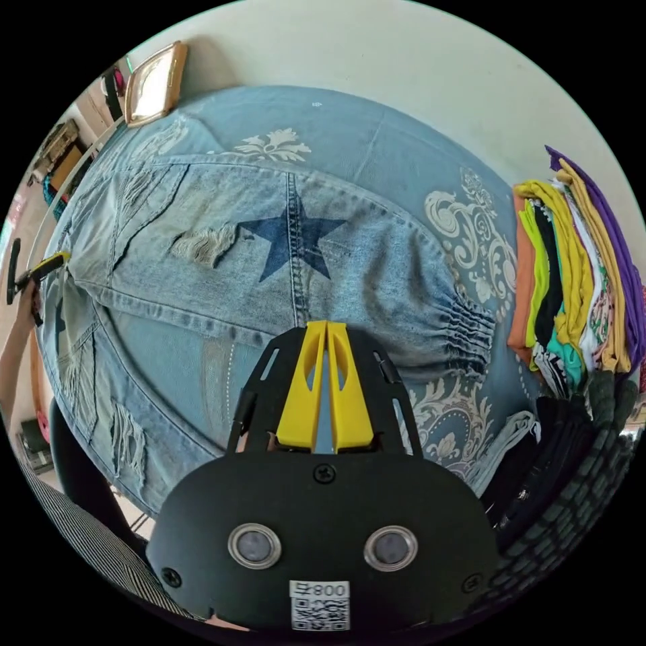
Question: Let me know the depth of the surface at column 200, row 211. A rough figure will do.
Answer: Around 6 inches.

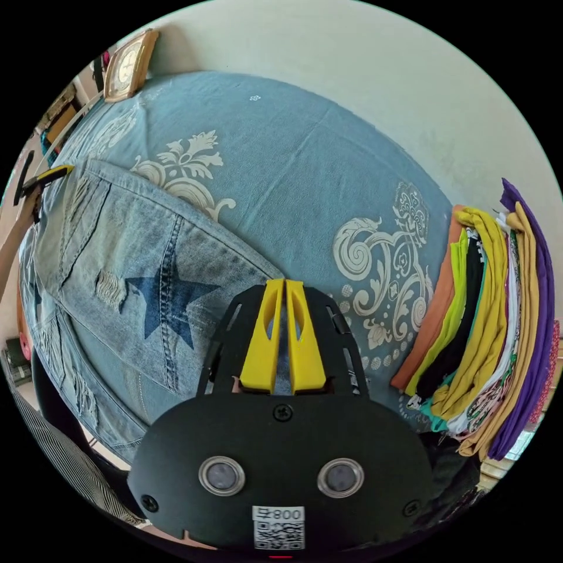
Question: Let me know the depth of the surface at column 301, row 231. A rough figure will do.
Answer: Around 7 inches.

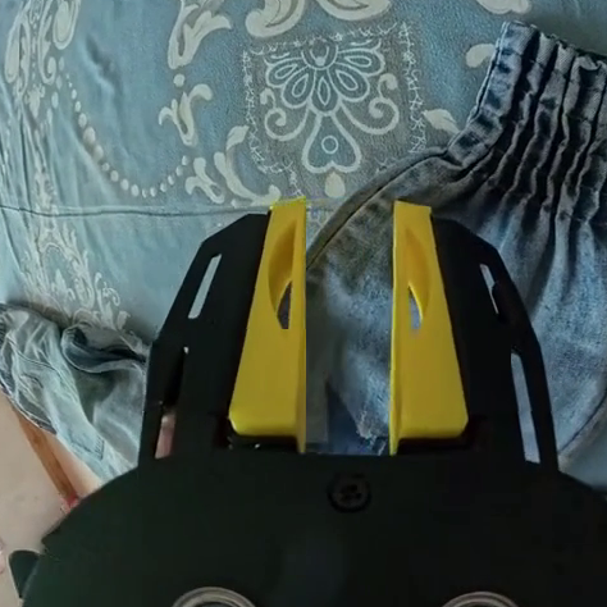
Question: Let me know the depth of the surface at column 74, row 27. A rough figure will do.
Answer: Around 8 inches.

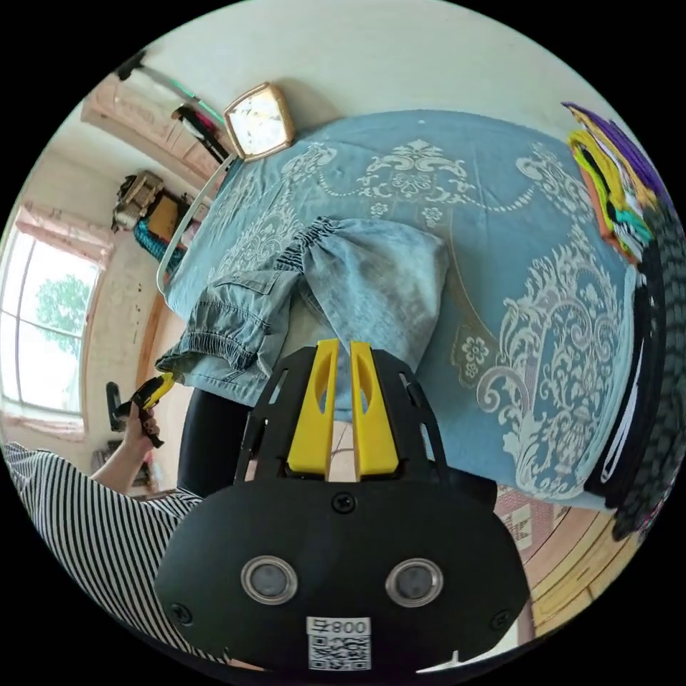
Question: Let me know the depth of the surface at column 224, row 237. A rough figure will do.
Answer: Around 20 inches.

